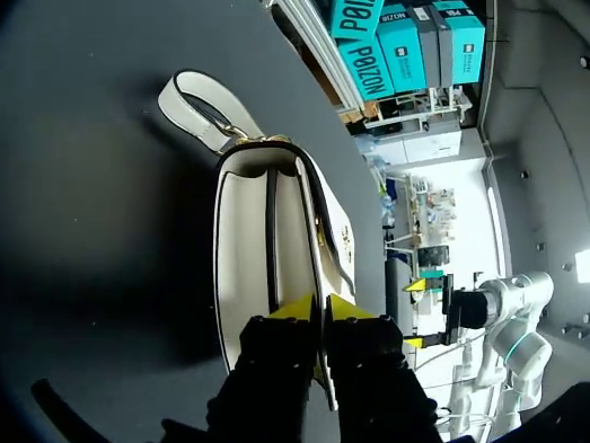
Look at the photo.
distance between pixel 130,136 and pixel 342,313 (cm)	15
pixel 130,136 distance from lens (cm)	11
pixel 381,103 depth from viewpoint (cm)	354
